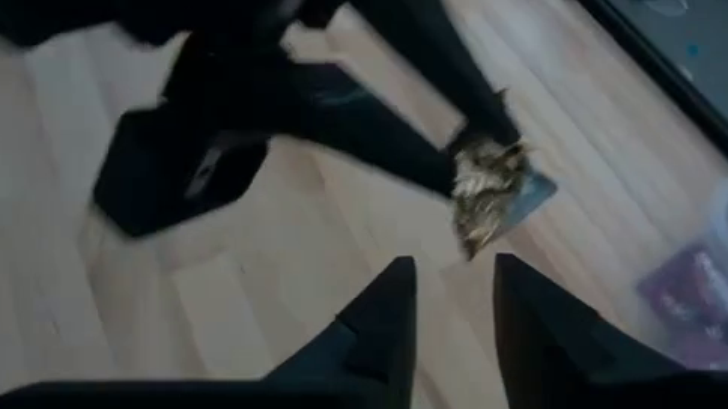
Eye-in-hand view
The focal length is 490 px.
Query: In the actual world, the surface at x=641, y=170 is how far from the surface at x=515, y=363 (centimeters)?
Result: 44.3 centimeters.
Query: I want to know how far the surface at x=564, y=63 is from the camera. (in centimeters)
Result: 51.1 centimeters.
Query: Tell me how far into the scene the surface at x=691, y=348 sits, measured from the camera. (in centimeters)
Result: 36.8 centimeters.
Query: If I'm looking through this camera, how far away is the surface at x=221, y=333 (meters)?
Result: 0.352 meters.
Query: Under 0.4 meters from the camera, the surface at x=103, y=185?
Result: Yep.
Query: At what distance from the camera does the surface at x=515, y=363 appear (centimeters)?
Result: 8.8 centimeters.
